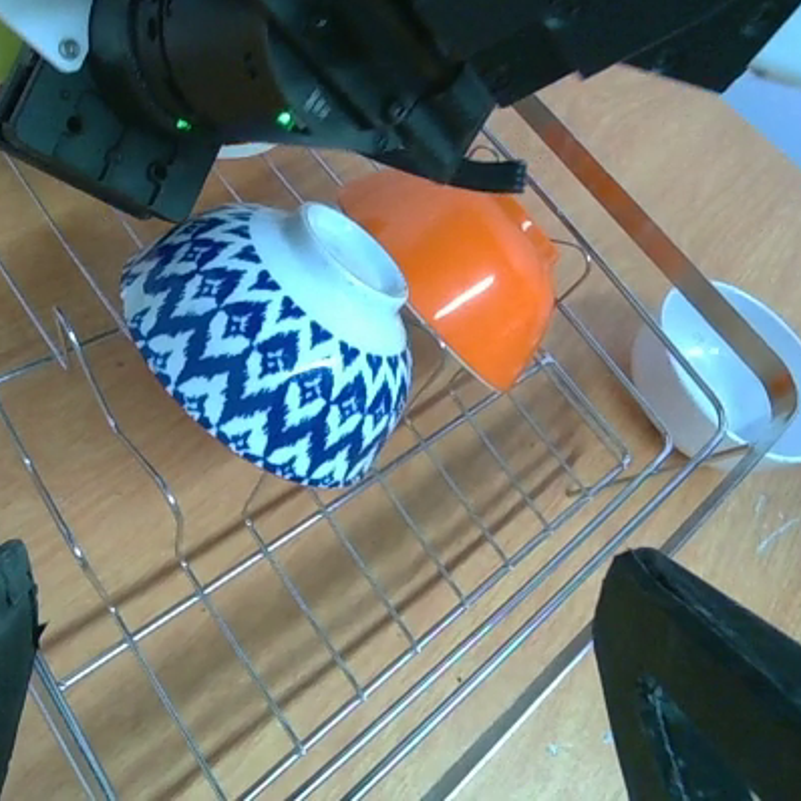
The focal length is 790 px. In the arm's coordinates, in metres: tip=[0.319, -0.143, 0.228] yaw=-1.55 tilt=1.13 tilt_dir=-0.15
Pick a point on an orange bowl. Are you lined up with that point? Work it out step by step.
Orange bowl: pixel (469, 248)
Going straight down, the gripper lands at: (93, 782)
Gap right in the picture ≈ 0.103 m
Gap up in the picture ≈ 0.179 m
Picture right, in the arm's axes = (cos(yaw), sin(yaw)) = (cos(-1.55), sin(-1.55)) = (0.021, -1.000)
Picture up, in the arm's axes = (-sin(yaw), cos(yaw)) = (1.000, 0.021)
Move = gap right × picture right + gap up × picture up = 0.103 × (0.021, -1.000) + 0.179 × (1.000, 0.021) = (0.181, -0.099) m
New position = tip + move = (0.319, -0.143) + (0.181, -0.099) = (0.500, -0.242) m
Length of the move = √(0.181² + (-0.099)²) = 0.206 m
Lined up (within 0.02 m)? 0.206 ≥ 0.02, so no
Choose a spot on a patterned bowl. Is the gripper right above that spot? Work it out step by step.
Patterned bowl: pixel (260, 308)
Going straight down, the gripper lands at: (93, 782)
Gap right in the picture ≈ 0.015 m
Gap up in the picture ≈ 0.116 m
Picture right, in the arm's axes = (cos(yaw), sin(yaw)) = (cos(-1.55), sin(-1.55)) = (0.021, -1.000)
Picture up, in the arm's axes = (-sin(yaw), cos(yaw)) = (1.000, 0.021)
Move = gap right × picture right + gap up × picture up = 0.015 × (0.021, -1.000) + 0.116 × (1.000, 0.021) = (0.116, -0.013) m
New position = tip + move = (0.319, -0.143) + (0.116, -0.013) = (0.435, -0.156) m
Length of the move = √(0.116² + (-0.013)²) = 0.117 m
Lined up (within 0.02 m)? 0.117 ≥ 0.02, so no
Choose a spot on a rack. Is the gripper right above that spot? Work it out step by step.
Rack: pixel (300, 634)
Going straight down, the gripper lands at: (93, 782)
Gap right in the picture ≈ 0.072 m
Gap up in the picture ≈ 0.056 m
Picture right, in the arm's axes = (cos(yaw), sin(yaw)) = (cos(-1.55), sin(-1.55)) = (0.021, -1.000)
Picture up, in the arm's axes = (-sin(yaw), cos(yaw)) = (1.000, 0.021)
Move = gap right × picture right + gap up × picture up = 0.072 × (0.021, -1.000) + 0.056 × (1.000, 0.021) = (0.058, -0.071) m
New position = tip + move = (0.319, -0.143) + (0.058, -0.071) = (0.377, -0.214) m
Length of the move = √(0.058² + (-0.071)²) = 0.092 m
Lined up (within 0.02 m)? 0.092 ≥ 0.02, so no
